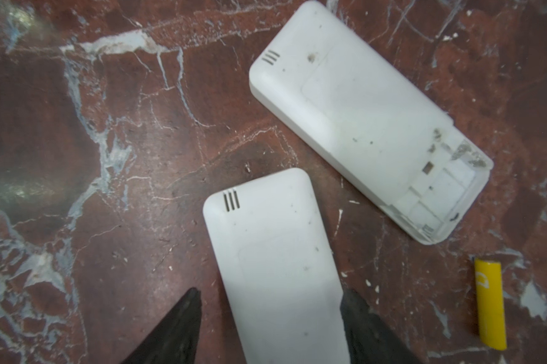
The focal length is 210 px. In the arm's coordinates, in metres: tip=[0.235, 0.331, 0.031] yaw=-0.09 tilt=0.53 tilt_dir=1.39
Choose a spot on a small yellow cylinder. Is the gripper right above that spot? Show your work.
Small yellow cylinder: at (488, 270)
Going straight down, the gripper lands at: (265, 294)
Offset right in the picture: about 0.120 m
Offset up in the picture: about 0.005 m
Picture right, in the arm's axes = (cos(yaw), sin(yaw)) = (cos(-0.09), sin(-0.09)) = (0.996, -0.090)
Picture up, in the arm's axes = (-sin(yaw), cos(yaw)) = (0.090, 0.996)
Move = offset right * picture right + offset up * picture up = 0.120 * (0.996, -0.090) + 0.005 * (0.090, 0.996) = (0.120, -0.006) m
Target = tip + move = (0.235, 0.331) + (0.120, -0.006) = (0.355, 0.325) m
Length of the move = sqrt(0.120^2 + (-0.006)^2) = 0.120 m
Lined up (within 0.02 m)? 0.120 >= 0.02, so no
